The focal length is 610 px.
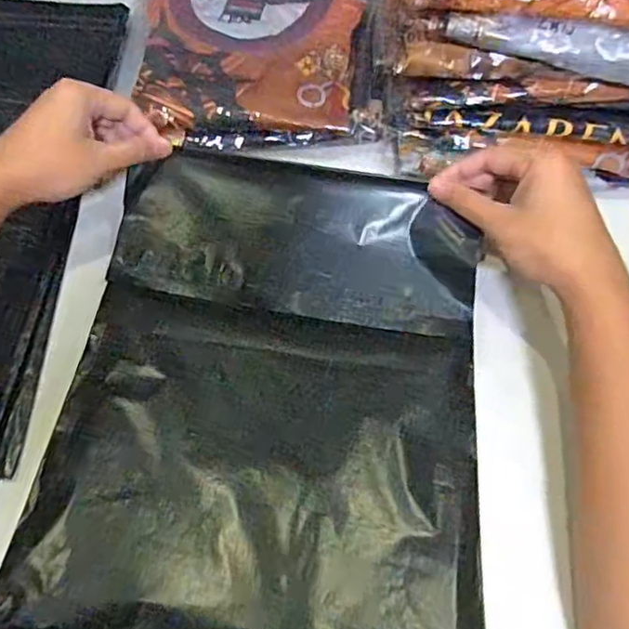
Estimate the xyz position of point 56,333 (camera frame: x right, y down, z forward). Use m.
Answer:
(-0.195, 0.013, 0.444)

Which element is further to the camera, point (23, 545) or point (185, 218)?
point (185, 218)

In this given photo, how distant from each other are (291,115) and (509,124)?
187 millimetres

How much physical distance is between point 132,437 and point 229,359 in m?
0.084

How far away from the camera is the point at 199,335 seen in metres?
0.441

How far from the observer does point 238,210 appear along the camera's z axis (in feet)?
1.563

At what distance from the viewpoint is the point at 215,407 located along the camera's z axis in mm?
416

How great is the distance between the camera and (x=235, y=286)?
0.460m

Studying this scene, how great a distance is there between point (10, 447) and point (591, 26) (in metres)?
0.504

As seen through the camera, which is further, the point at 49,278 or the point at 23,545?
the point at 49,278

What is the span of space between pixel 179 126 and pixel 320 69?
0.469 feet

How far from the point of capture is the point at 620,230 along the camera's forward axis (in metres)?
0.534

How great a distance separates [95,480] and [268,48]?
0.409 m

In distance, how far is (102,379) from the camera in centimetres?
42.1

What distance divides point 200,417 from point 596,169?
39.8cm

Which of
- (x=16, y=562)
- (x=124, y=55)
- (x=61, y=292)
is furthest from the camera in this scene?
(x=124, y=55)

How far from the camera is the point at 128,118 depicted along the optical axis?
0.447 m

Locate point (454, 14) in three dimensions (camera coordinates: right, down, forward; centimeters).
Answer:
(10.4, -22.6, 44.6)

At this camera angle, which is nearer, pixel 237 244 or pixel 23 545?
pixel 23 545

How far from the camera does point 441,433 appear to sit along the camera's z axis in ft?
1.393

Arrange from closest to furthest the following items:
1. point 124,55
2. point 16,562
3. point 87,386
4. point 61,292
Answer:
1. point 16,562
2. point 87,386
3. point 61,292
4. point 124,55

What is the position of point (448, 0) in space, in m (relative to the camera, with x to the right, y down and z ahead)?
(0.097, -0.232, 0.436)

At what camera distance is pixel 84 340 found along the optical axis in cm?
44.5
